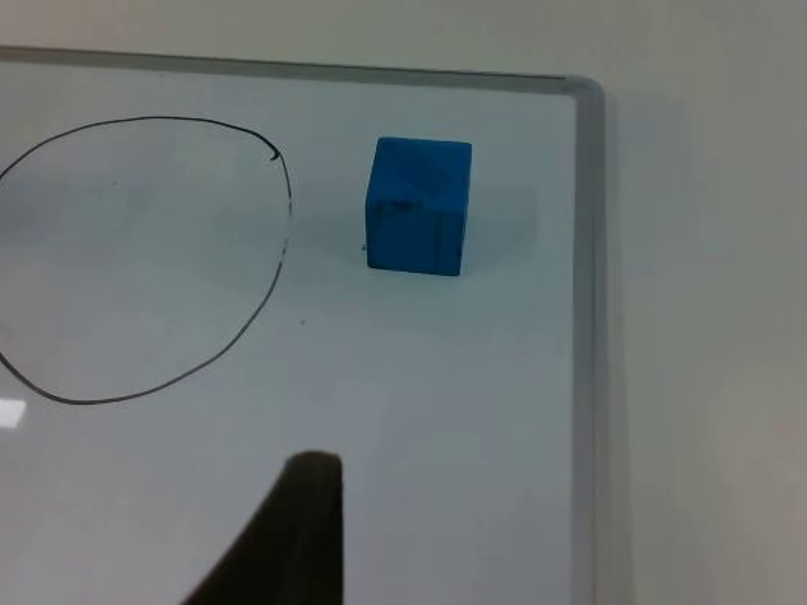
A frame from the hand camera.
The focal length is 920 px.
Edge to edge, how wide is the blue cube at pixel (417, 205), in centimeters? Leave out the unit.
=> 4.9
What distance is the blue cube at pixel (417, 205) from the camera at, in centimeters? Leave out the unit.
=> 44.1
